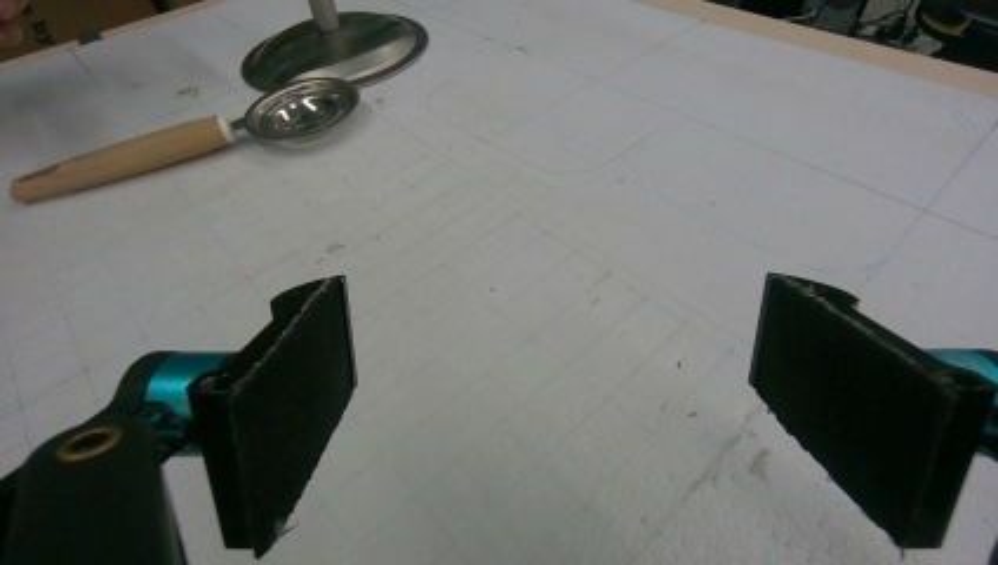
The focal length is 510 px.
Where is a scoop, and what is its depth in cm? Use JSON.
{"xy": [302, 109], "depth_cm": 33.0}
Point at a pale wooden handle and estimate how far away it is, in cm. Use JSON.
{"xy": [189, 140], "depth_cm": 30.3}
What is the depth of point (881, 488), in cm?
7.2
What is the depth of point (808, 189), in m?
0.250
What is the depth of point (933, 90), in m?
0.304
